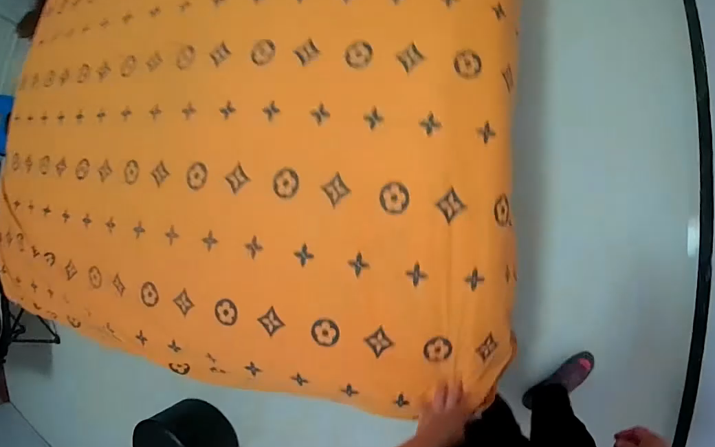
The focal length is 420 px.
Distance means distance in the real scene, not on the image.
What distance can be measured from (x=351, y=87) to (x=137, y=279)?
0.612 meters

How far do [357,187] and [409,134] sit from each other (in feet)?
0.419

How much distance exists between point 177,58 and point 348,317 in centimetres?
67.0

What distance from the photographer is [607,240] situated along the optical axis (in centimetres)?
113.0

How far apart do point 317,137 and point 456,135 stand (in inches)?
9.82

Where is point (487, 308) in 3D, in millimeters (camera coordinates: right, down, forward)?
(226, 152, 710)

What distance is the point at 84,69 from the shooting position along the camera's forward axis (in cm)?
93.3

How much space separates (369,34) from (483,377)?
2.261ft

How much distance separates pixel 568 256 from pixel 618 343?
33.8 cm

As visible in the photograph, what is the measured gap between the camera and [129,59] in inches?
35.10

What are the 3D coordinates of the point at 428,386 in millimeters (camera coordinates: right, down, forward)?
(119, 300, 725)

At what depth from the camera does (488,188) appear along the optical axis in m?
0.695

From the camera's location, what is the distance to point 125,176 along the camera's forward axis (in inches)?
34.48

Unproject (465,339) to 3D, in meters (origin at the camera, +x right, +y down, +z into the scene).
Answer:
(0.186, 0.207, 0.712)

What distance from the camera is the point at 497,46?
27.91 inches

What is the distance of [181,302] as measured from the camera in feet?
2.673

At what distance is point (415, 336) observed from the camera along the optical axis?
0.719m

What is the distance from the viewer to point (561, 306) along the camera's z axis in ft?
3.837
